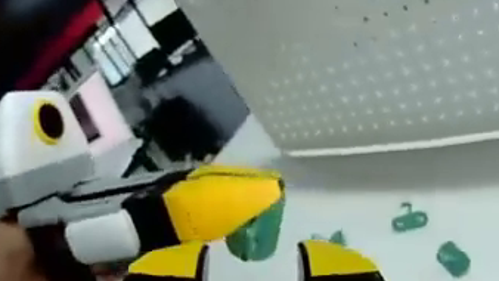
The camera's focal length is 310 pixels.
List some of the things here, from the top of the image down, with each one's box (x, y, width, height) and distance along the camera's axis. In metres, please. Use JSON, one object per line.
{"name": "green plastic object", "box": [226, 200, 59, 62], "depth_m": 0.131}
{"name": "green plastic object", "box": [391, 203, 37, 29], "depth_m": 0.306}
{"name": "green plastic object", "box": [437, 241, 34, 37], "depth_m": 0.229}

